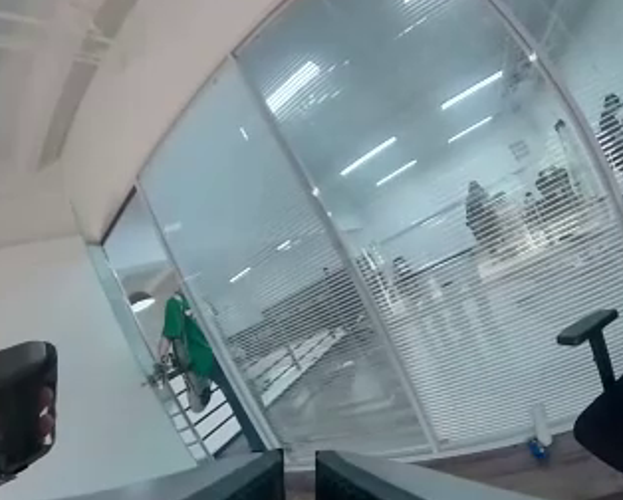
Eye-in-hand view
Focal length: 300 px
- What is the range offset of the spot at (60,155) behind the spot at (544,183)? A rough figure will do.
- The spot at (60,155) is farther by 5 feet.
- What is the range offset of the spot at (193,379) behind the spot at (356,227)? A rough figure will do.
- The spot at (193,379) is farther by 2 feet.
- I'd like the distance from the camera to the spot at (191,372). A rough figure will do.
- 6 feet from the camera.
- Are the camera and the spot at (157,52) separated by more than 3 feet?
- yes
